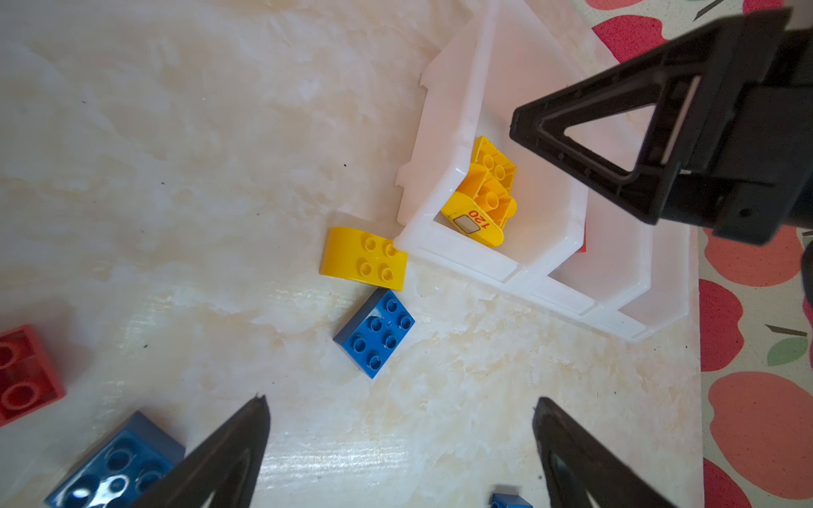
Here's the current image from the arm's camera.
(1) Do we move right or left to line up with the yellow bin at (x=435, y=176)?
Solution: right
(2) How far must I push the gripper forward so the fingertips line up with the yellow bin at (x=435, y=176)?
Solution: approx. 116 millimetres
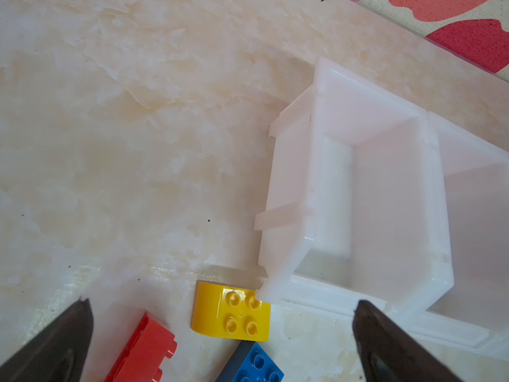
(3) Do we move right or left to line up with the long red brick at (x=140, y=361)?
Solution: left
(4) How far must I push the gripper forward so the fingertips line up with the long red brick at (x=140, y=361)?
Solution: approx. 34 millimetres
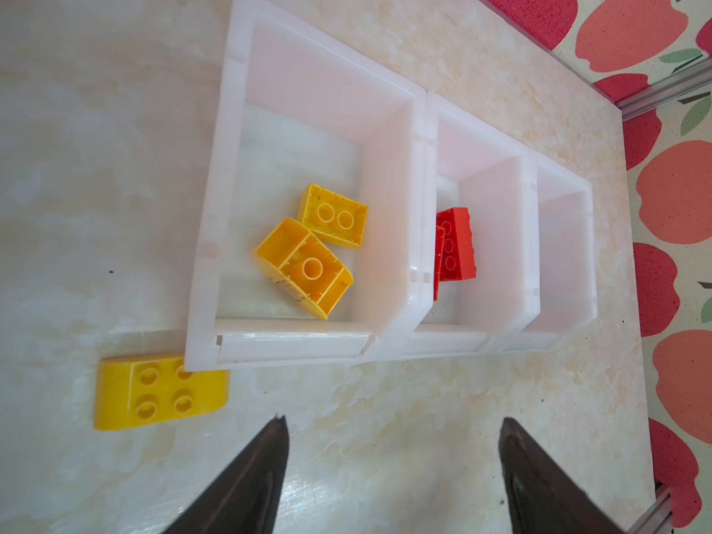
(5) Do we move right or left to line up with the containers at (x=305, y=356)?
Solution: left
(6) How far must I push the gripper forward so the fingertips line up with the containers at (x=305, y=356)?
Solution: approx. 86 millimetres
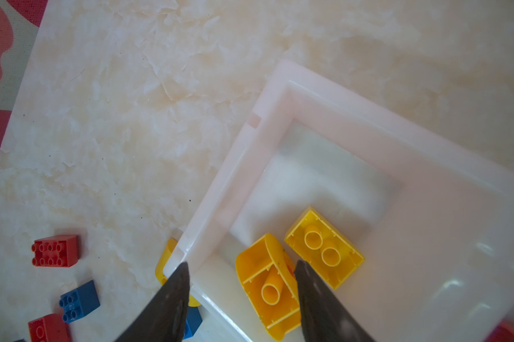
(7) Do we move right or left to line up with the binned brick at (x=325, y=251)?
Solution: right
(8) How far must I push the gripper forward so the fingertips line up with the binned brick at (x=325, y=251)?
Solution: approx. 41 millimetres
